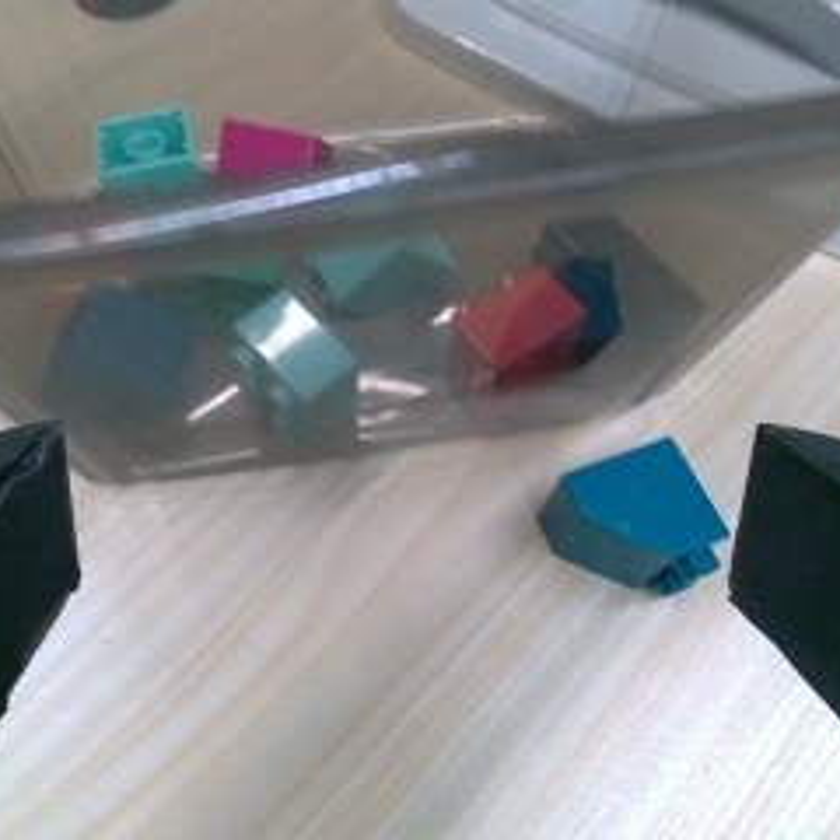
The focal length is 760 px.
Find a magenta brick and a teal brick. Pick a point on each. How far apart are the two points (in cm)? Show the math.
Magenta brick: pixel (271, 148), depth ~ 23.7 cm
Teal brick: pixel (152, 145), depth ~ 25.8 cm
Offset in the image plane ~ 4.3 cm
Depth offset = 25.8 - 23.7 = 2.1 cm
Distance = sqrt(offset in the image plane**2 + depth offset**2) = sqrt(4.3**2 + 2.1**2) = 4.8 cm
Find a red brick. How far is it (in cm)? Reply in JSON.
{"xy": [516, 323], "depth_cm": 16.8}
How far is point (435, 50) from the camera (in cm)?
30.4
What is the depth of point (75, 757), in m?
0.194
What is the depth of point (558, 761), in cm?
19.0
